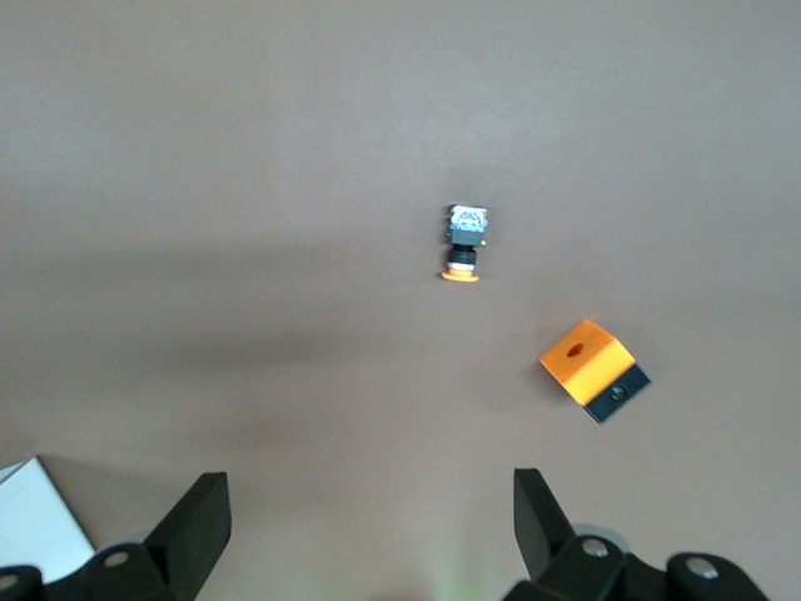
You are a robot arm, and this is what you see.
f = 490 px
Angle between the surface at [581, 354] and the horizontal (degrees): 88
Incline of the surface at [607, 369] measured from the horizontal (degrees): 1
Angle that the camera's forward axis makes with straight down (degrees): 15
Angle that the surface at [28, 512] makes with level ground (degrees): 89
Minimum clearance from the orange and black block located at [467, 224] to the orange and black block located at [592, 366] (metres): 0.120
